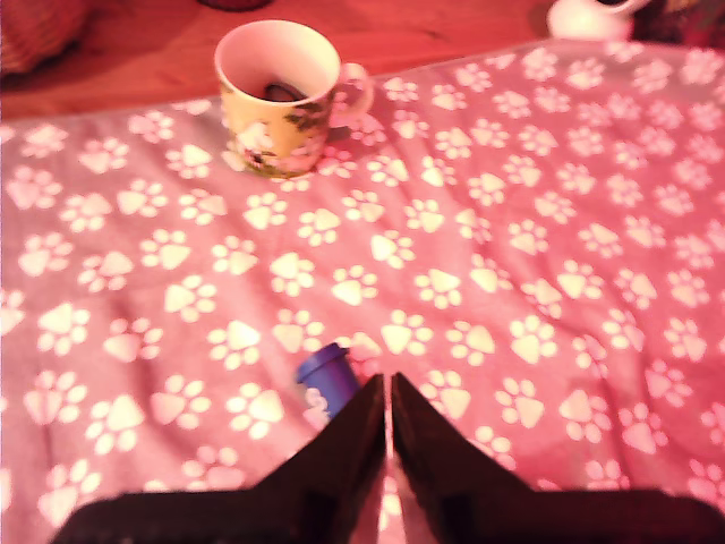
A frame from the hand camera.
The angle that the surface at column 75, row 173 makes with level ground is 0 deg.
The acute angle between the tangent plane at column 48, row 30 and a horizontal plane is 84 deg.
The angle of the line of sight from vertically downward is 30 deg.
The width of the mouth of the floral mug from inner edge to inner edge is 0.077 m.
